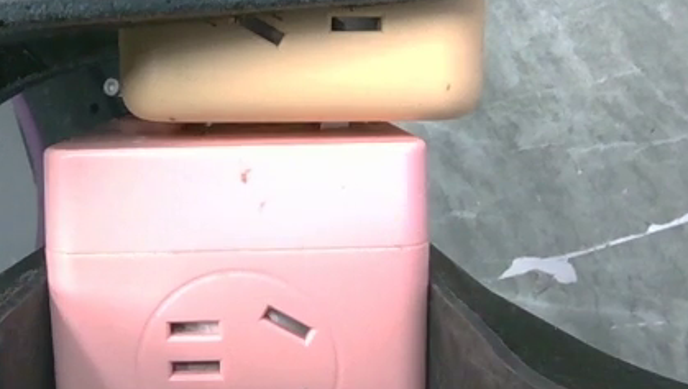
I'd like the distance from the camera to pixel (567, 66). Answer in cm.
32.5

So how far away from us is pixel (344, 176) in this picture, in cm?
10.6

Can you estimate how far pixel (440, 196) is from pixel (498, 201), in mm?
26

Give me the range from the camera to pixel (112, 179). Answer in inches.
4.0

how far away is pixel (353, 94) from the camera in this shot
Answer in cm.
10.5

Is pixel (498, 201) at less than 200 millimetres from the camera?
nope

